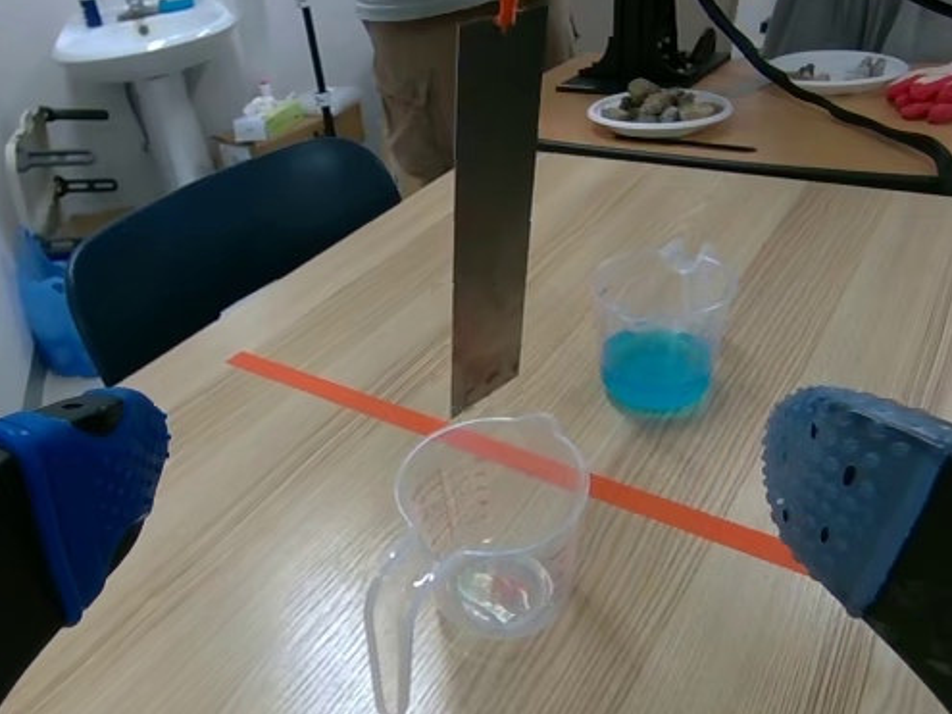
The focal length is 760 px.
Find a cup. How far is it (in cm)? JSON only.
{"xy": [662, 299], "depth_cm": 55.0}
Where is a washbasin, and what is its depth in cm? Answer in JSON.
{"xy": [166, 43], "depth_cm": 234.5}
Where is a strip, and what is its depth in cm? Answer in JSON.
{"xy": [710, 528], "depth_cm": 43.4}
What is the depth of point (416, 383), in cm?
58.8
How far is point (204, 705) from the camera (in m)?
0.382
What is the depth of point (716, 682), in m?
0.356
